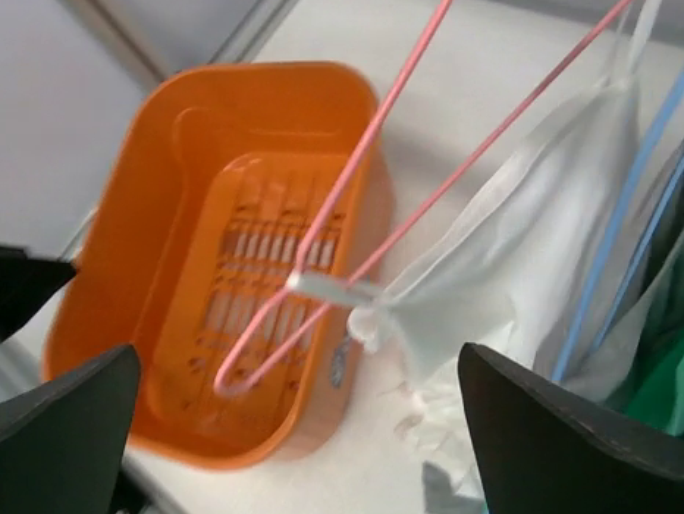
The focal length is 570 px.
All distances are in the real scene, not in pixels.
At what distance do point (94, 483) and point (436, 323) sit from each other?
1.151ft

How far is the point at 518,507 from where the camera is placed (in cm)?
11.0

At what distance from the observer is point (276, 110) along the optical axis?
2.096 feet

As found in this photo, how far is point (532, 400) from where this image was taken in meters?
0.105

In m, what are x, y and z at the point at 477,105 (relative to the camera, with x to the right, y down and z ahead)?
(0.157, -0.176, 0.691)

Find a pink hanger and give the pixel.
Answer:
(339, 193)

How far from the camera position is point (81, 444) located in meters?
0.107

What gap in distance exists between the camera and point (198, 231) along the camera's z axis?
70.1 centimetres

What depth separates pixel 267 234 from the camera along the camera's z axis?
67.4 centimetres

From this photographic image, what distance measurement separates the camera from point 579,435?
0.088 meters

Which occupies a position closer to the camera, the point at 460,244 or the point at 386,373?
the point at 460,244

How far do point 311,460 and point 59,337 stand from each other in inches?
10.92

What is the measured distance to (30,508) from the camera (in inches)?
3.40

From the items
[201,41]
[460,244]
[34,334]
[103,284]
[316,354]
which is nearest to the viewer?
[460,244]

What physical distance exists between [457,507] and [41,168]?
0.656 m

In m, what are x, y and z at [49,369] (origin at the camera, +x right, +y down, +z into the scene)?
(-0.272, 0.104, 0.507)

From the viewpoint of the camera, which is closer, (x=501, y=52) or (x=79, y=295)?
(x=79, y=295)
